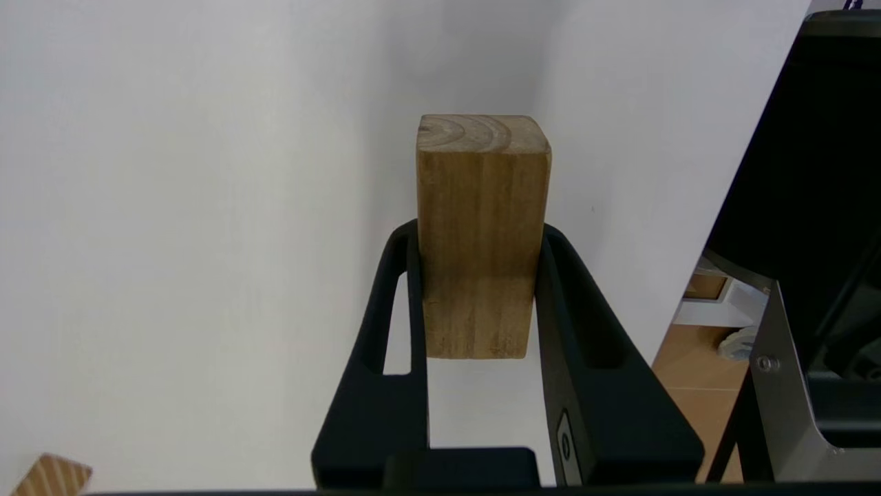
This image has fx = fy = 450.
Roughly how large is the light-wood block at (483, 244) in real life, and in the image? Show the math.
Physical span: about 6.2 cm
Opposite edges: (483, 116), (483, 358)
Span in pixels = 358 - 116 = 242 px
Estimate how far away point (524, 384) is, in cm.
24.5
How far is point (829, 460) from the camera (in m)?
0.24
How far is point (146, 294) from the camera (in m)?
0.19
